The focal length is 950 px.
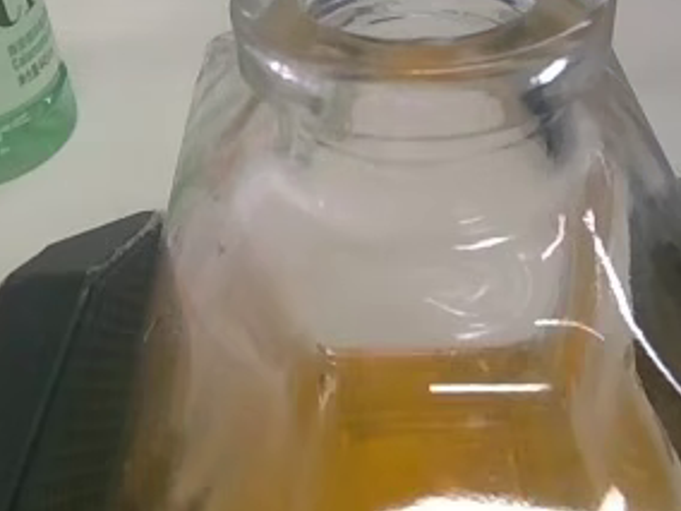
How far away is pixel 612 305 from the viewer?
3.37 inches

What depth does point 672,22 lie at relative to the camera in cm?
31.7

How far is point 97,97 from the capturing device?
0.323 meters

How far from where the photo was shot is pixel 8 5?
0.265 meters

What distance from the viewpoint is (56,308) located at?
7.2cm

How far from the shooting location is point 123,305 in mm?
78

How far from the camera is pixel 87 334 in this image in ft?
0.234

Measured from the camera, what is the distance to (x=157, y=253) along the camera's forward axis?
86mm
